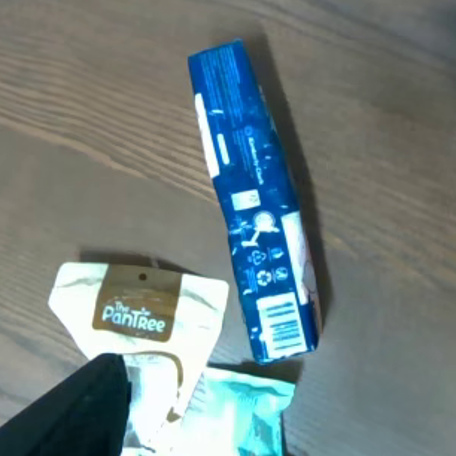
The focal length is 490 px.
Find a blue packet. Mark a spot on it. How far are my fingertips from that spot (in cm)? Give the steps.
Where the fingertips would meet: pixel (252, 380), depth ~ 9.5 cm
Blue packet: pixel (246, 164), depth ~ 40.4 cm
Forward = object depth - fingertip depth = 40.4 - 9.5 = 30.9 cm
Right of the fingertips ~ -0.8 cm
Down from the fingertips ~ -7.1 cm
Straight-line distance = sqrt(forward**2 + right**2 + down**2) = sqrt(30.9**2 + (-0.8)**2 + (-7.1)**2) = 31.7 cm
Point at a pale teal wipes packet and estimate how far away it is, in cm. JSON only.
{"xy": [230, 446], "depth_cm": 39.3}
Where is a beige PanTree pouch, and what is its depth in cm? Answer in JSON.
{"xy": [137, 312], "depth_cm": 42.4}
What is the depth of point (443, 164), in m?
0.456
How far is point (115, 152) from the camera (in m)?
0.493
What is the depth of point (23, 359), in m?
0.469
